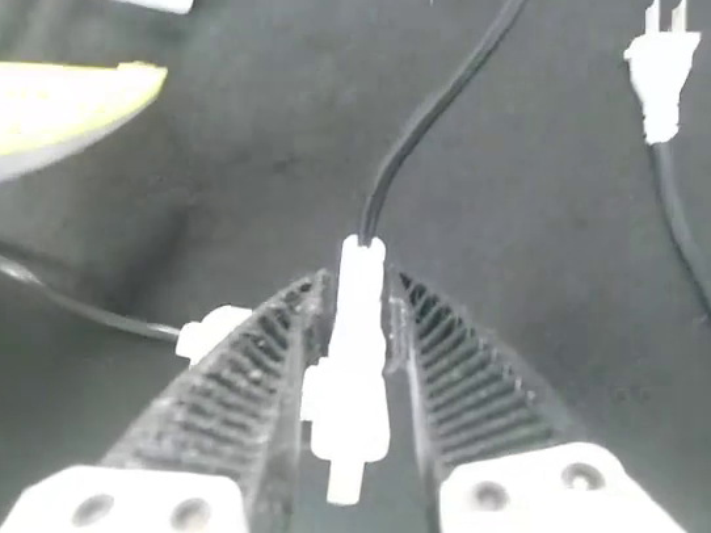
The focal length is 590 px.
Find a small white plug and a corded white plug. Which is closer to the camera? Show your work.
Small white plug: at (659, 57), depth ≈ 24.4 cm
Corded white plug: at (344, 395), depth ≈ 12.7 cm
Depths: 12.7 < 24.4
Closer: corded white plug
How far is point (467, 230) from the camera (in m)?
0.24
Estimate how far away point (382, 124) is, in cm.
24.0
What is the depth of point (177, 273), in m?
0.23
